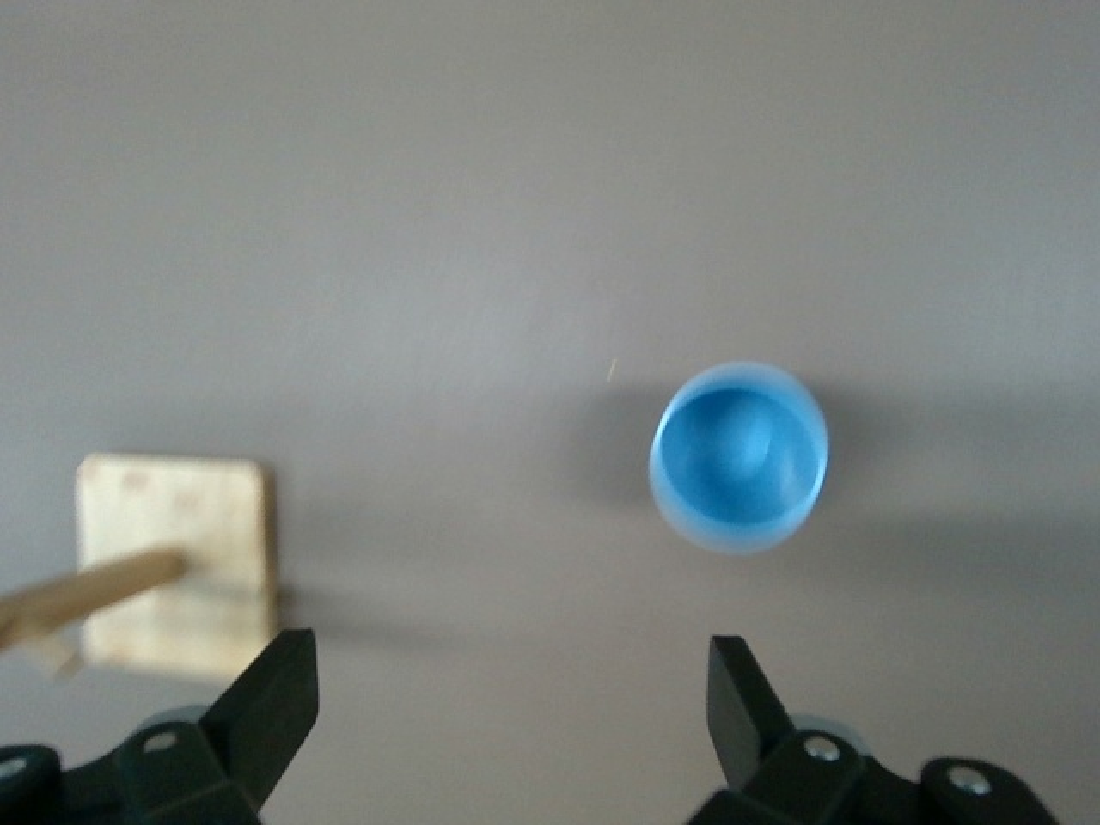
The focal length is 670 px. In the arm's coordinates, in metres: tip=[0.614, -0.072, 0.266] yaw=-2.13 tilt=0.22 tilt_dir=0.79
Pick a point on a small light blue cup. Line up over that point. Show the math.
Small light blue cup: pixel (739, 456)
Spot straight below the gripper: (631, 499)
Error right in the image ≈ 0.067 m
Error up in the image ≈ 0.028 m
Image right, in the arm's axes = (cos(yaw), sin(yaw)) = (cos(-2.13), sin(-2.13)) = (-0.531, -0.848)
Image up, in the arm's axes = (-sin(yaw), cos(yaw)) = (0.848, -0.531)
Move = error right × image right + error up × image up = 0.067 × (-0.531, -0.848) + 0.028 × (0.848, -0.531) = (-0.012, -0.072) m
Target = tip + move = (0.614, -0.072) + (-0.012, -0.072) = (0.602, -0.144) m
Length of the move = √((-0.012)² + (-0.072)²) = 0.073 m
Already lined up (within 0.02 m)? 0.073 ≥ 0.02, so no
